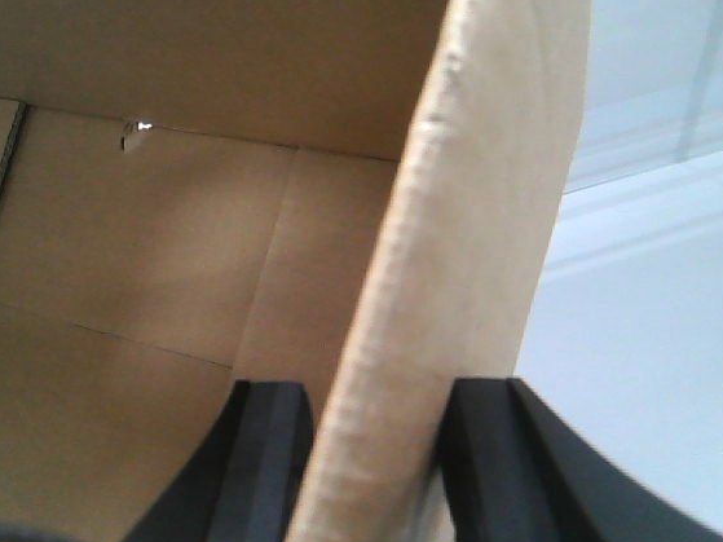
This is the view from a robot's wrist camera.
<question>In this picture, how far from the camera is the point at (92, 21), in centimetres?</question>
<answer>I'd say 28.6 centimetres.</answer>
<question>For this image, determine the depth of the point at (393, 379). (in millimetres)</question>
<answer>That's 81 millimetres.</answer>
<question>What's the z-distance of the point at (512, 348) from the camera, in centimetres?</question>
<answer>Roughly 20.0 centimetres from the viewpoint.</answer>
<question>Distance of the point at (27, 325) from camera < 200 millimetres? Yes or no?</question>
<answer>no</answer>
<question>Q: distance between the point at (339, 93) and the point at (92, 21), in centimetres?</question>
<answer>approx 11.3 centimetres</answer>
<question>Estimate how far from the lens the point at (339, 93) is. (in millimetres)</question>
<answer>About 293 millimetres.</answer>
